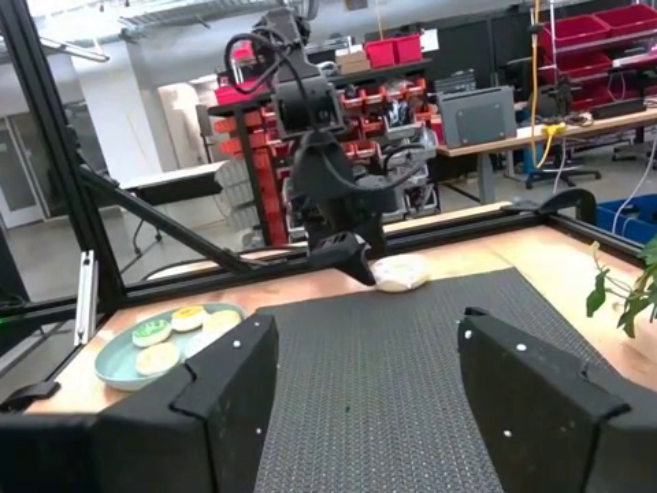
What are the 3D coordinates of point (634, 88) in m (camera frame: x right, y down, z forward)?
(2.443, -1.263, 3.535)

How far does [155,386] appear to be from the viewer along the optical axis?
0.066m

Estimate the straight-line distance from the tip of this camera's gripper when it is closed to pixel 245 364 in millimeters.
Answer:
42

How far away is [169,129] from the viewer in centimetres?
464.1

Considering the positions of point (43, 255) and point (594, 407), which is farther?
point (43, 255)

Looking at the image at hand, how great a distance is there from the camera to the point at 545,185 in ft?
12.498

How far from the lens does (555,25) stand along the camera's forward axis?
12.313 ft

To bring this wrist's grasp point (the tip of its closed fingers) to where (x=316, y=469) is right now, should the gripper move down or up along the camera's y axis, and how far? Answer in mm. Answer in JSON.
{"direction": "down", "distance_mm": 144}

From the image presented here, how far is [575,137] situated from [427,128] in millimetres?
725

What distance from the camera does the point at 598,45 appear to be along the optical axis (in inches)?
147.01

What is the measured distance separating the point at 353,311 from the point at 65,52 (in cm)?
496.8

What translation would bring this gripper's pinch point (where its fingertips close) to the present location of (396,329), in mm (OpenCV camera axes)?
(66, 73, 386)

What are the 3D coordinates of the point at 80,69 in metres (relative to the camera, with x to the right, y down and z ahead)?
(-2.476, -1.767, 4.378)

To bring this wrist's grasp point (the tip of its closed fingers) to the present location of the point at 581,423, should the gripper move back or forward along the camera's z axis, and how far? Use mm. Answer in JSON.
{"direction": "back", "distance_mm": 47}

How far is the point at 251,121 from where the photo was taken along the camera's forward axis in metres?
2.463

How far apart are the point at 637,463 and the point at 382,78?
2319 mm

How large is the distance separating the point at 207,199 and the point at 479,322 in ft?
11.627

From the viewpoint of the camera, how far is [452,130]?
7.307 feet

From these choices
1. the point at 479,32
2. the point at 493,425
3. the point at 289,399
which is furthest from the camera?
the point at 479,32

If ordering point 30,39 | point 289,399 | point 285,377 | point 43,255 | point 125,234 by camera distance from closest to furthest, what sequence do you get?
1. point 289,399
2. point 285,377
3. point 30,39
4. point 43,255
5. point 125,234

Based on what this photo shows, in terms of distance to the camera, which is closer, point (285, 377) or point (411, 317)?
point (285, 377)

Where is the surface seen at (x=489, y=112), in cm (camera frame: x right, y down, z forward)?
(79.3, -65.8, 219.2)

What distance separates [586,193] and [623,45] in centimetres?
410.1

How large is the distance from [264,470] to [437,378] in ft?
0.552

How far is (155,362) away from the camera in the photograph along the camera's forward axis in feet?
1.619

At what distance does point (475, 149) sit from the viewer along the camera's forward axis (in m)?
2.188

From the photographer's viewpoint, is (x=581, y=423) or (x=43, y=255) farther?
(x=43, y=255)
